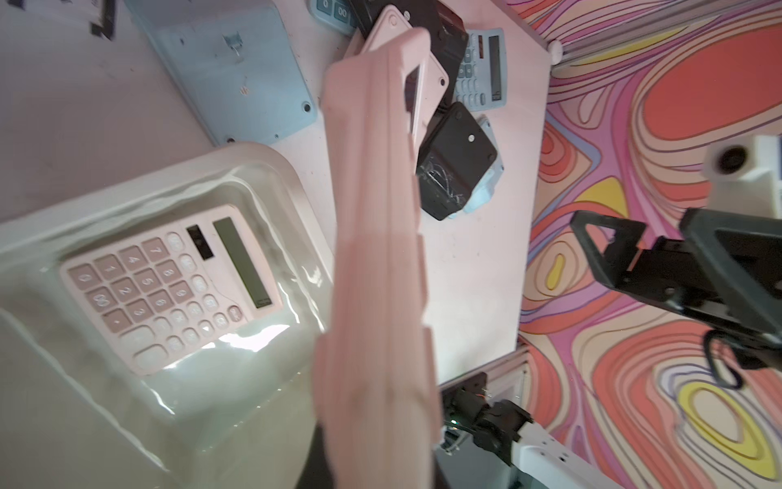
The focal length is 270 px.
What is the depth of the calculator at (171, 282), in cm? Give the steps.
Actual size ~ 11.9 cm
Edges: (145, 231), (203, 345)
Size in pixels = sqrt((203 - 145)**2 + (345 - 231)**2) = 128 px
Depth = focal length * actual size / size in pixels = 270 * 11.9 / 128 = 25.1 cm
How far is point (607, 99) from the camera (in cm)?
63.8
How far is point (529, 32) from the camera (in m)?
0.61
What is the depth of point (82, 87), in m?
0.22
